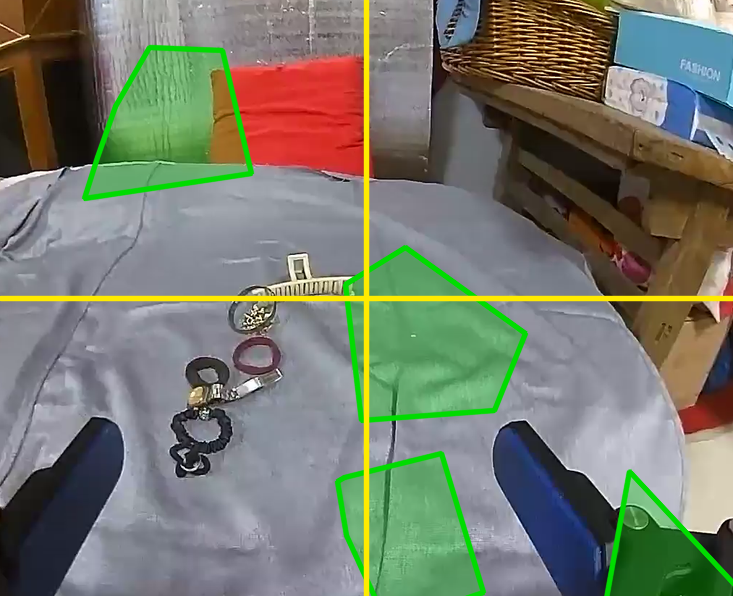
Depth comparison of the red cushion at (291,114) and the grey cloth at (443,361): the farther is the red cushion.
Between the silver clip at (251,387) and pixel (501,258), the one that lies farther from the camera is pixel (501,258).
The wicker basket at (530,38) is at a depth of 27.8 inches.
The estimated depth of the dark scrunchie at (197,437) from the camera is 14.4 inches.
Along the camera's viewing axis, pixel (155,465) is 13.2 inches out.
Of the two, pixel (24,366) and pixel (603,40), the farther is pixel (603,40).
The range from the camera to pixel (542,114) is 27.4 inches.
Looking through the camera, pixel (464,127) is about 48.7 inches away.
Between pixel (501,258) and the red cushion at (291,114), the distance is 25.8 inches.
